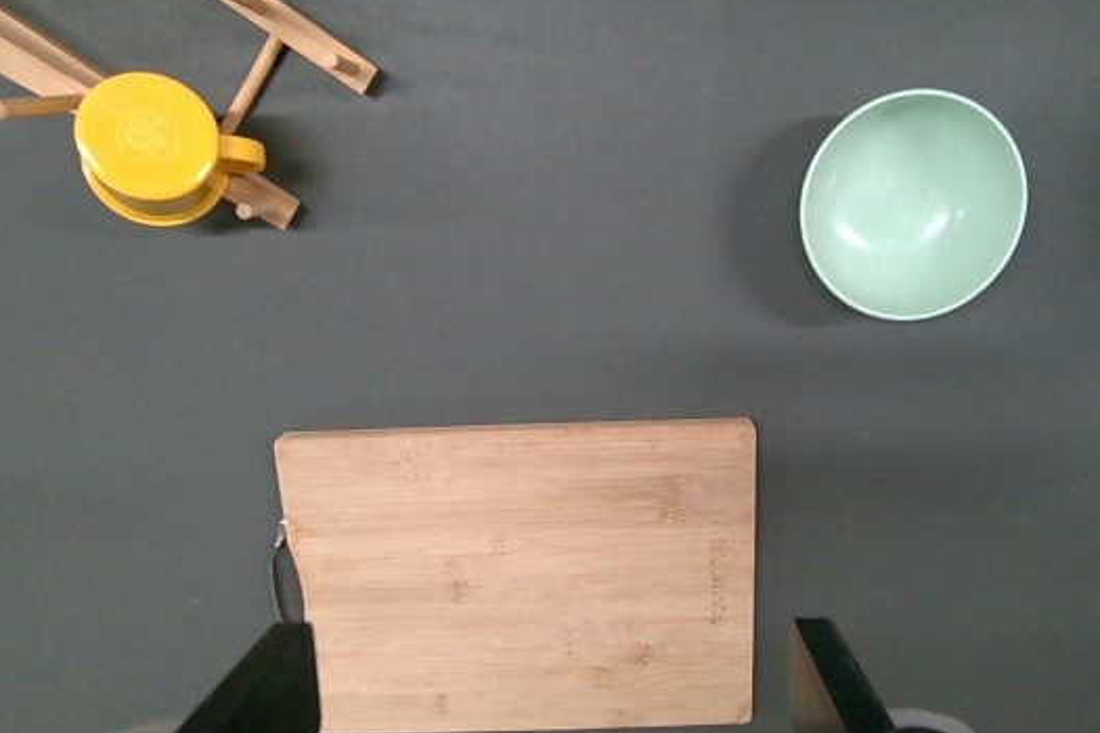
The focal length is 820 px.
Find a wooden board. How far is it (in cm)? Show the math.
Location: (506, 576)
Edges: (302, 584), (752, 571)
Size in pixels = sqrt((752 - 302)**2 + (584 - 571)**2) = 450 px
Actual size ~ 32.4 cm
Depth = focal length * actual size / size in pixels = 820 * 32.4 / 450 = 59.0 cm
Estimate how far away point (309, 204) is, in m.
0.53
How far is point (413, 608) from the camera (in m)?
0.59
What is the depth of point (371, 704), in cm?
60.9
